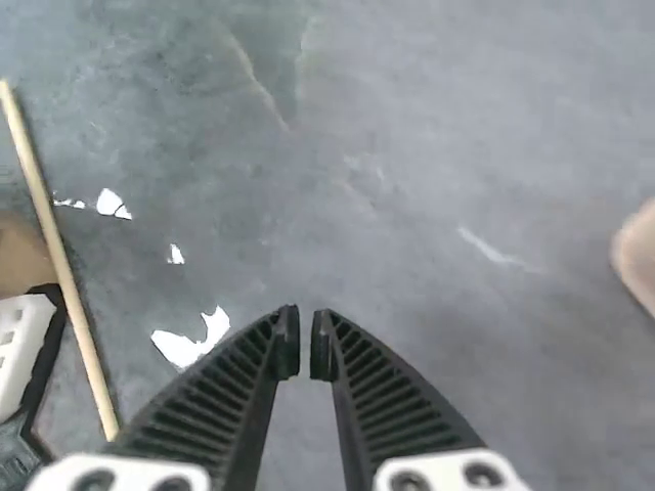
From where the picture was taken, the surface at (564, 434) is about 20.7 centimeters away.
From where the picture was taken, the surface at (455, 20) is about 22.1 centimeters away.
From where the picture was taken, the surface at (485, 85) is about 21.9 centimeters away.
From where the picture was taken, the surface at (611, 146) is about 21.9 centimeters away.
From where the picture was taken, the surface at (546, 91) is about 22.0 centimeters away.
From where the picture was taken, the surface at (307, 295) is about 20.9 centimeters away.
